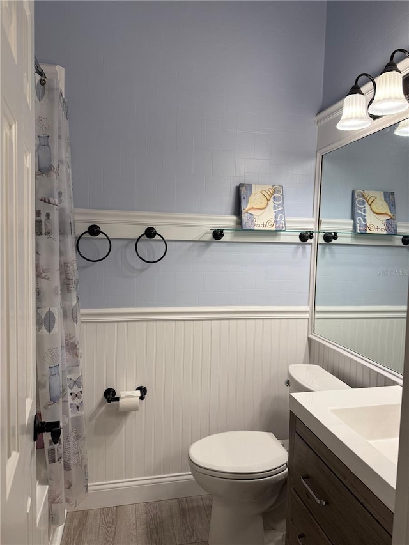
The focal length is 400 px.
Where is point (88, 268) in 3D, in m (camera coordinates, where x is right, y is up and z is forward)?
(-0.62, 0.02, 2.14)

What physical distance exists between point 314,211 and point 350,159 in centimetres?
40

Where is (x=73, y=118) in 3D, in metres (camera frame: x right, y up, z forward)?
(-0.68, 0.80, 2.08)

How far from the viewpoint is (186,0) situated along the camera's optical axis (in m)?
2.15

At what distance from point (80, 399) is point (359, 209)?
163 cm

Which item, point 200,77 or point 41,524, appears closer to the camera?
point 41,524

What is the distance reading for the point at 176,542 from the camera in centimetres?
196

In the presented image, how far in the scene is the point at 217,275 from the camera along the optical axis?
2.31 m

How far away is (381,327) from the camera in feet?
6.08

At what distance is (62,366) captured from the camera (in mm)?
1638

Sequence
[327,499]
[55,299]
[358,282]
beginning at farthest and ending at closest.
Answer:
[358,282]
[55,299]
[327,499]

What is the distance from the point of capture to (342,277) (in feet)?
7.13

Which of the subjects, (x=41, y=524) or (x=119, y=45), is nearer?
(x=41, y=524)

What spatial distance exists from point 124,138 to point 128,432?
1.61 meters

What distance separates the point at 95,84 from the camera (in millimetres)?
2084

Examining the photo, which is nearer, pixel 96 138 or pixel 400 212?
pixel 400 212

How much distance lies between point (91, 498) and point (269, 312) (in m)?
1.43

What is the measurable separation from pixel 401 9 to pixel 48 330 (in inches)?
77.8

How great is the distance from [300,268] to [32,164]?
5.74ft

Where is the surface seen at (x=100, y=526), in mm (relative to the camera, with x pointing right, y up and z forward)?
(-538, -1306, 2064)

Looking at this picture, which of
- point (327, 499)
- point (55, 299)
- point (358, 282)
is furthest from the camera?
point (358, 282)

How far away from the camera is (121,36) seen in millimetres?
2098

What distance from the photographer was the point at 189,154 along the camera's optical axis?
7.32 ft
